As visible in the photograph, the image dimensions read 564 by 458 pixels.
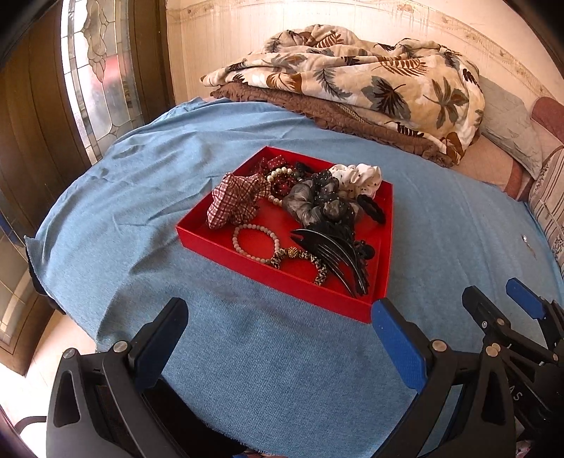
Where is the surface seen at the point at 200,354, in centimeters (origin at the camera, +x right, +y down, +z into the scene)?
(-7.7, 11.2, 17.5)

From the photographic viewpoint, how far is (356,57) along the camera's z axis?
451 millimetres

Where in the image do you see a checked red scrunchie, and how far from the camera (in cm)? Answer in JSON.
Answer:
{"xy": [236, 199], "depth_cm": 24.3}

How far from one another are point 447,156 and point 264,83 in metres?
0.594

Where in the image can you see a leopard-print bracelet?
(301, 259)

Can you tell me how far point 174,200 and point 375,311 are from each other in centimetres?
31.8

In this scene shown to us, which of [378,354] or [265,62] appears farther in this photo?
[265,62]

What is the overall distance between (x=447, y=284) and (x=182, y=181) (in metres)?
0.459

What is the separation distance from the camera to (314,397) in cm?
15.3

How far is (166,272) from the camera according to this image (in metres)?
0.218

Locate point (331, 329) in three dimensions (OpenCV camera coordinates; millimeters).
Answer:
(50, 92, 196)

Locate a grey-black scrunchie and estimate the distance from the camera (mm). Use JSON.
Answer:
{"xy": [317, 204], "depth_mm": 261}

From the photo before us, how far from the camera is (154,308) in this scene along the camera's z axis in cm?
19.3

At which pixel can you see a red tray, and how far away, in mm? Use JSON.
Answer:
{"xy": [271, 273], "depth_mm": 206}

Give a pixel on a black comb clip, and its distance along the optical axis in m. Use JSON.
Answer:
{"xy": [335, 255], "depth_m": 0.220}

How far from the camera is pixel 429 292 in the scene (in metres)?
0.227

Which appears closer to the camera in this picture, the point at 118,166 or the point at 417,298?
the point at 417,298

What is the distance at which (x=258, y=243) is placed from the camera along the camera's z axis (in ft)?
0.857

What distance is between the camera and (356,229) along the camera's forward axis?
28.8 cm

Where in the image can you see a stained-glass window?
[95, 70]

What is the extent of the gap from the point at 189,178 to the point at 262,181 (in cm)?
16.4

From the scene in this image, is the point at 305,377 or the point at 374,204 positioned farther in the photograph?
the point at 374,204

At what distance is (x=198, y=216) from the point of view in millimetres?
262
